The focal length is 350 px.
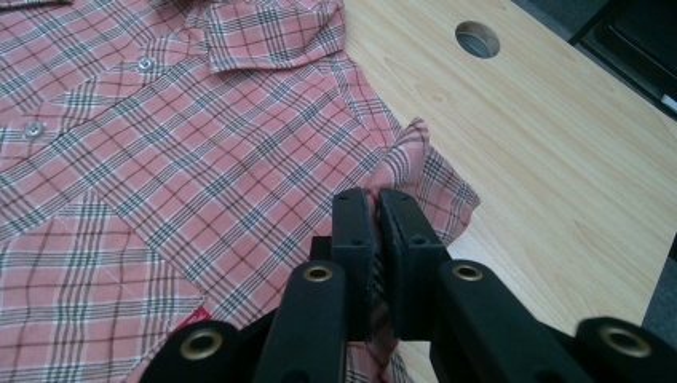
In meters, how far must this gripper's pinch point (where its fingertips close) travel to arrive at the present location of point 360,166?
0.154

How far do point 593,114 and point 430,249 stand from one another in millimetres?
368

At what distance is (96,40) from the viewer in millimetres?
268

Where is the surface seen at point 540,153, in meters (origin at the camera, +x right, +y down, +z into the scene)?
(0.183, -0.034, 0.313)

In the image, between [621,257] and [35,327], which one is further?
[621,257]

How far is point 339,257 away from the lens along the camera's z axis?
7.9 cm

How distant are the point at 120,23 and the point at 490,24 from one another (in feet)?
1.158

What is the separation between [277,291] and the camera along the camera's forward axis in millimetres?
223

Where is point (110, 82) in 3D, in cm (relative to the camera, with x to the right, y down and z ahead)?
(-16.8, -8.1, 25.5)

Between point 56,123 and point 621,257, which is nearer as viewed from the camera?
point 56,123

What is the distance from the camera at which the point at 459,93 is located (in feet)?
1.056

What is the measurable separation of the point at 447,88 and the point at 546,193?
0.127m

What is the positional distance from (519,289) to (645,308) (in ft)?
0.362

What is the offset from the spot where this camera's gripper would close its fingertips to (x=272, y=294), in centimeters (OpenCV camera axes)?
(-5.1, 5.9, 10.9)

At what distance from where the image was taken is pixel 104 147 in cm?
23.7

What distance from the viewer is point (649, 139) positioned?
34.6cm

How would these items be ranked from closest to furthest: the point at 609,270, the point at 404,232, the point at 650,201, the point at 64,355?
1. the point at 404,232
2. the point at 64,355
3. the point at 609,270
4. the point at 650,201

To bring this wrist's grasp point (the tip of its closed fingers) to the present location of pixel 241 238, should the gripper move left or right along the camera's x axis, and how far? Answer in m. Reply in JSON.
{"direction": "left", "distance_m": 0.073}

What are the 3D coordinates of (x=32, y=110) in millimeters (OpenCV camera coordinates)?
(-209, -55, 236)

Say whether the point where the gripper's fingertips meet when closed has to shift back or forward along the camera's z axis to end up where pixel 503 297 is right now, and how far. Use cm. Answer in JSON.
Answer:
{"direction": "back", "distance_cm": 4.9}

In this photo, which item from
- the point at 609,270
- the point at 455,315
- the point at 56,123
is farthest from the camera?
the point at 609,270

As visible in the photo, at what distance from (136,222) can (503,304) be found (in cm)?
22.7

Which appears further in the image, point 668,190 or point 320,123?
point 668,190

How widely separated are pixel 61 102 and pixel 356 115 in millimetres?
214

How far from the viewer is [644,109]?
36.2 centimetres

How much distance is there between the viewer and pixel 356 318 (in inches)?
3.14

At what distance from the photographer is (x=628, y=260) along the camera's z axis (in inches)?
11.31
